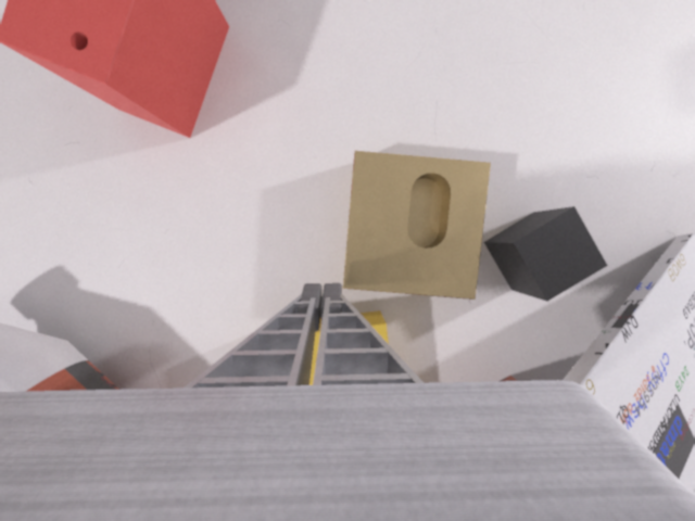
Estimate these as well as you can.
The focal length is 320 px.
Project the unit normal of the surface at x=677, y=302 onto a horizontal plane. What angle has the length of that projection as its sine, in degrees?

approx. 27 deg

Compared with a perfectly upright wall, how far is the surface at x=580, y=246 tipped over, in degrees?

approx. 90 deg

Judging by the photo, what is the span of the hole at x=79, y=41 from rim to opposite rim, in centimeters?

approx. 0.7 cm

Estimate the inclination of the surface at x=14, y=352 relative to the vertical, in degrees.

approx. 20 deg

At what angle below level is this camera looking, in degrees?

approx. 86 deg

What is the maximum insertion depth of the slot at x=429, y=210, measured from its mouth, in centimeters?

approx. 1.5 cm

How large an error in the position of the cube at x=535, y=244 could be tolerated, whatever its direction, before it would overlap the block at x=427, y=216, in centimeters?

approx. 1.2 cm

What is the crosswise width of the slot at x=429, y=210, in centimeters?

approx. 2.1 cm

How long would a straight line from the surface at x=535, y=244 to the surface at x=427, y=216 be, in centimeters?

approx. 5.6 cm

